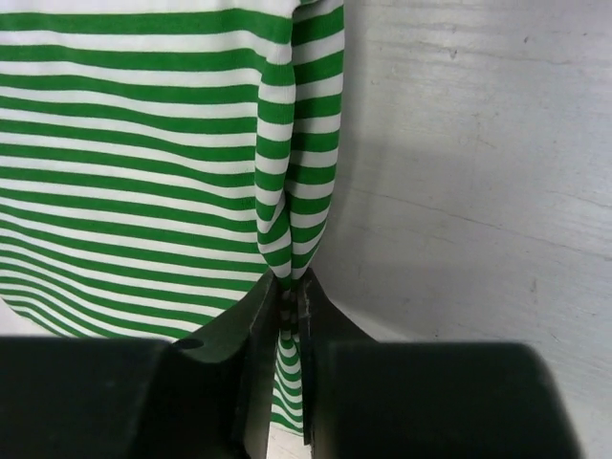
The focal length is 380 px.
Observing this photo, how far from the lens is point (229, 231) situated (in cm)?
15.0

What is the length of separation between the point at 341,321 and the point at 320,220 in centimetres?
4.4

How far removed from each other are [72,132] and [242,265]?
90 mm

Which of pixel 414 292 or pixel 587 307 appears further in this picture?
pixel 414 292

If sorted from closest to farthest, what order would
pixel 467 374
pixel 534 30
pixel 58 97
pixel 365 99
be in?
pixel 467 374 → pixel 534 30 → pixel 365 99 → pixel 58 97

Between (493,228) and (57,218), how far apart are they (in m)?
0.19

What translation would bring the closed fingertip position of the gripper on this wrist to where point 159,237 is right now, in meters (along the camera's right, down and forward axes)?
(-0.058, -0.016, 0.015)

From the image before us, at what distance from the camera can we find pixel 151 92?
0.13 m

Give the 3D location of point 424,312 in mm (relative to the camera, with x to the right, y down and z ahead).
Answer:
(42, 27, 132)

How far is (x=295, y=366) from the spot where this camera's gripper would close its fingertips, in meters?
0.04

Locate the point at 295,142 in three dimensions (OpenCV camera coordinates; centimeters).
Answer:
(-0.3, -2.8, 11.5)

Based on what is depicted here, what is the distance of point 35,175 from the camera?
17.2 centimetres

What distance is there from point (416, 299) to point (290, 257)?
0.153 feet

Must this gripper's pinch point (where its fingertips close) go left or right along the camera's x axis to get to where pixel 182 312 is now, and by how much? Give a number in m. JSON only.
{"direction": "left", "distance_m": 0.054}

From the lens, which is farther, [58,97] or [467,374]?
[58,97]

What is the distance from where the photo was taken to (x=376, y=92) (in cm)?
10.9

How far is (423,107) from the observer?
0.10 metres

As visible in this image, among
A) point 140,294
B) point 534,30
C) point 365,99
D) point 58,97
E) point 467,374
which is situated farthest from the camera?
point 140,294

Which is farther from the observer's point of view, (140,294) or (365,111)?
(140,294)

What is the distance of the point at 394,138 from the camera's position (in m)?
0.11

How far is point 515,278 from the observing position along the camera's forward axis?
0.11 meters

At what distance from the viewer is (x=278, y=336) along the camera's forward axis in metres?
0.14

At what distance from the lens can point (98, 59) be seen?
0.432 feet

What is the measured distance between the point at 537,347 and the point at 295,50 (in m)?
0.12

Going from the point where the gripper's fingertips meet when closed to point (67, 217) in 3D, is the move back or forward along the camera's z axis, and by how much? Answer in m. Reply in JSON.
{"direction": "forward", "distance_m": 0.028}

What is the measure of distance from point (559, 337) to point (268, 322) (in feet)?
0.29

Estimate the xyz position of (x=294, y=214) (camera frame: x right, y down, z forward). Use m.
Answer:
(-0.004, -0.007, 0.125)
